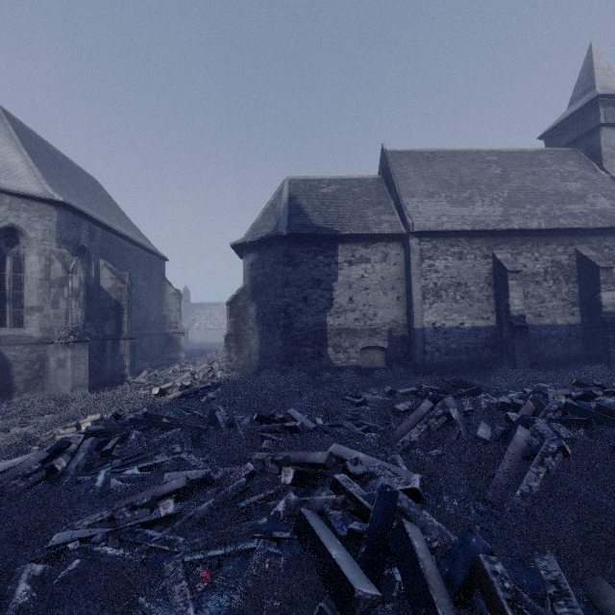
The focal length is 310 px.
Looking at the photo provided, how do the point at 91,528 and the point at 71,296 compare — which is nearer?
the point at 91,528

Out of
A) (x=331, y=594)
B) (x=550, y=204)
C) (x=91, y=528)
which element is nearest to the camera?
(x=331, y=594)

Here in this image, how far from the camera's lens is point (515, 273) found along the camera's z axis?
46.4 feet

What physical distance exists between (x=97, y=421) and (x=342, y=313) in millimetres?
10684

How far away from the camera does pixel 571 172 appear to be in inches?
715

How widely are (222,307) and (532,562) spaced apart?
71.3 m

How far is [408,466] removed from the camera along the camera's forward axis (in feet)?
14.9

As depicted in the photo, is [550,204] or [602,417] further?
[550,204]

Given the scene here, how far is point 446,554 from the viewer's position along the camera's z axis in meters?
2.66

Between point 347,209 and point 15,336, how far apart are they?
49.3 feet

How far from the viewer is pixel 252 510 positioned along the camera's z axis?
3.94 meters

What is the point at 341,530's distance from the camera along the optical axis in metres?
3.26

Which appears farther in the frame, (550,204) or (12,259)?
(550,204)

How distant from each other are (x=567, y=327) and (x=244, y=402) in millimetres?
15880

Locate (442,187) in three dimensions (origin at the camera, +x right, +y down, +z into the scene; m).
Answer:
(7.48, -6.63, 17.05)

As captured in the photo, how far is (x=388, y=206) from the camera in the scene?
16.8 metres

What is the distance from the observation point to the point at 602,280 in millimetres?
14188

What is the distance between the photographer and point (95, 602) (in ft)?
9.02

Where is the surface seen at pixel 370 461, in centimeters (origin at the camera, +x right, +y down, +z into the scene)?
(95, 234, 466)

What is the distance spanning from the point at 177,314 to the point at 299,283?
37.0 ft

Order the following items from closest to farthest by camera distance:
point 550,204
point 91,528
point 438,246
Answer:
point 91,528 < point 438,246 < point 550,204

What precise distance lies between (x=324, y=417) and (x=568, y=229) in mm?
15767

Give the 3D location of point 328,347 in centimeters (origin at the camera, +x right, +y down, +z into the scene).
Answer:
(102, 196, 1512)
